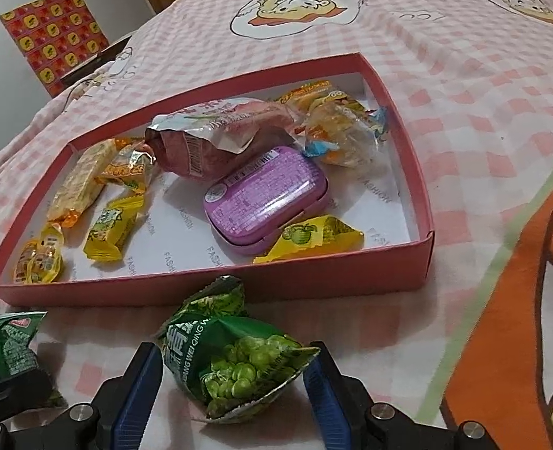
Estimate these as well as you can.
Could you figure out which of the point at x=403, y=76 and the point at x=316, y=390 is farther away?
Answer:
The point at x=403, y=76.
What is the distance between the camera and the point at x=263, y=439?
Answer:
10.1 cm.
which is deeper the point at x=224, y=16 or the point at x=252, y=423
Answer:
The point at x=224, y=16.
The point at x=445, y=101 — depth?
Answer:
18.5 cm.
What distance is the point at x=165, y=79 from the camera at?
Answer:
41.0 cm.
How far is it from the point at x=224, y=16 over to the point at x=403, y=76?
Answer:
57.0 cm.
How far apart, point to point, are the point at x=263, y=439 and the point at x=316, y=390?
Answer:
3.1 cm.
